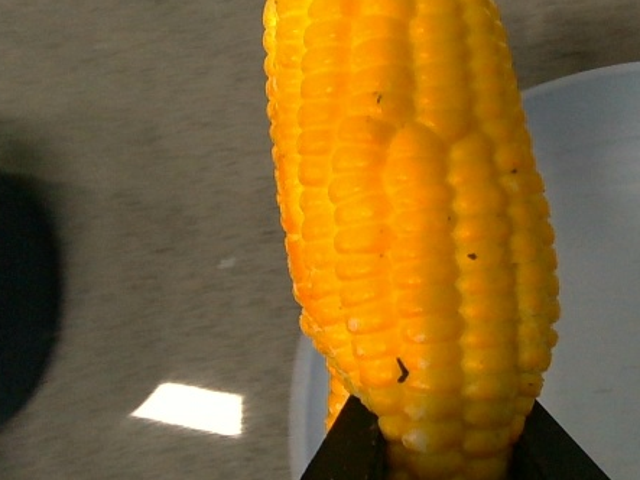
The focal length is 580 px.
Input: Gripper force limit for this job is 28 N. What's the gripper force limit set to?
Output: The gripper force limit is 28 N.
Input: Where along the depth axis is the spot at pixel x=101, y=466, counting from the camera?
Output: 287 millimetres, roughly.
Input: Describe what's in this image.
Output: A wrist or gripper camera view of an ear of yellow corn held close up between dark gripper fingers, with a pale rounded object and a greyish-brown surface behind it.
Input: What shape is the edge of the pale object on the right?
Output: Its edge is curved, like part of a circle.
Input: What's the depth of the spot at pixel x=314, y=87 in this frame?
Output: 87 millimetres.
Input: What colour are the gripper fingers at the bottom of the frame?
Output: They're black.
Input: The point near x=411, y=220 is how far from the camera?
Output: 77 millimetres or so.
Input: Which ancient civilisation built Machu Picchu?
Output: The Inca built Machu Picchu.
